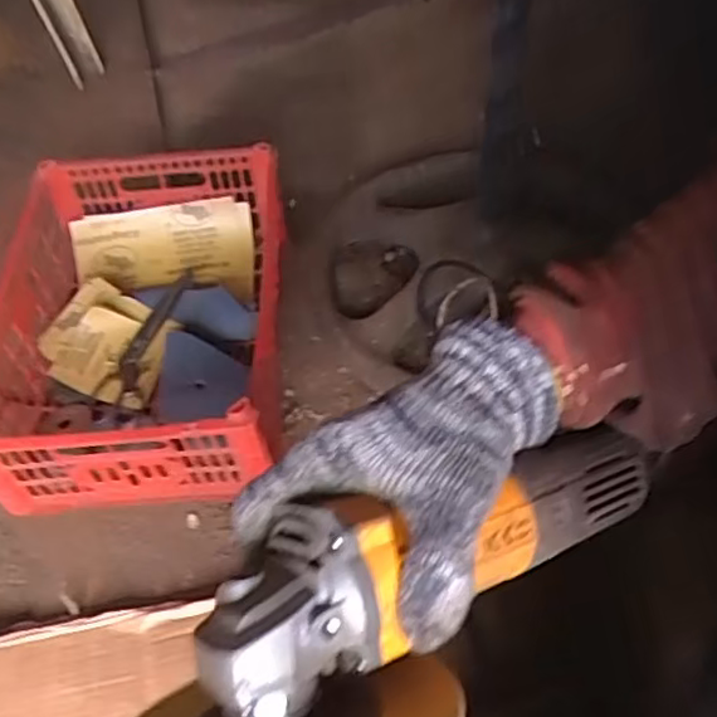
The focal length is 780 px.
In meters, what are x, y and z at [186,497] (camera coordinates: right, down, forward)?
(-0.187, 0.152, 0.841)

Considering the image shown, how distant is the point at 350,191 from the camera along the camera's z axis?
3.630 feet

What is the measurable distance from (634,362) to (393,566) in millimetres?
155

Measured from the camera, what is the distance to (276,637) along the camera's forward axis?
30.3 cm

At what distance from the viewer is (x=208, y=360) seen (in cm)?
89.4

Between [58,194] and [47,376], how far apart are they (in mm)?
243

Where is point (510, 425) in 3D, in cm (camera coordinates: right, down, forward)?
(7.0, 3.1, 36.1)

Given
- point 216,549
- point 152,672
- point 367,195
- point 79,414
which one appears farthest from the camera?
point 367,195

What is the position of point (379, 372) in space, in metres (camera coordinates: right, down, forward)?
(0.025, 0.018, 0.952)

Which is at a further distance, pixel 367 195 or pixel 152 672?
pixel 367 195

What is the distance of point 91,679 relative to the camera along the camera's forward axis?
71.3 cm

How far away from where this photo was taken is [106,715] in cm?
69.9

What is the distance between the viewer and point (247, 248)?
1.031m

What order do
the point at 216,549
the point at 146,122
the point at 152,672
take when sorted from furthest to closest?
1. the point at 146,122
2. the point at 216,549
3. the point at 152,672

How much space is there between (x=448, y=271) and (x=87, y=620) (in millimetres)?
533

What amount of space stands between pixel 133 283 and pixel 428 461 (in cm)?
77.1

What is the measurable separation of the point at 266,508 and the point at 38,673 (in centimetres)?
49.6

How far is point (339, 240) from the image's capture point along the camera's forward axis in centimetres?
109.3

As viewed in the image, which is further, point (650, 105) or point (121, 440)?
point (650, 105)

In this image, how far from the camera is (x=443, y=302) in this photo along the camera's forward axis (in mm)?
921

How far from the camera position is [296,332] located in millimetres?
986

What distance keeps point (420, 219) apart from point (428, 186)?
145 millimetres

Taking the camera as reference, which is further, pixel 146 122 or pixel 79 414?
pixel 146 122
